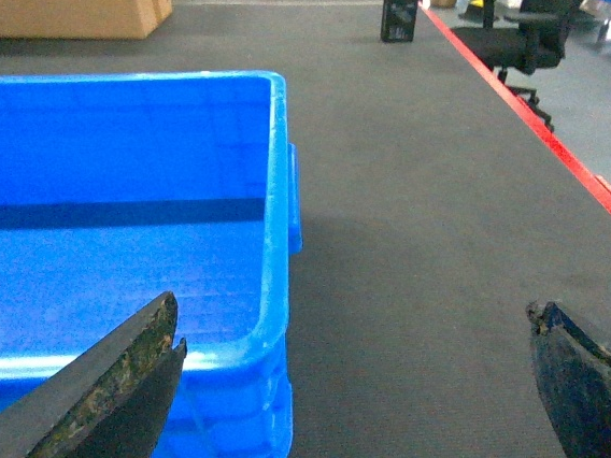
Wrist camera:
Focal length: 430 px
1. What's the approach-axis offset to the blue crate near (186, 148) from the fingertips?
Roughly 374 mm.
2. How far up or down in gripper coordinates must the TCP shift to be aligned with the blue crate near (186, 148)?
115 mm down.
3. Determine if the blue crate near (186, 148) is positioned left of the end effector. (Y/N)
Y
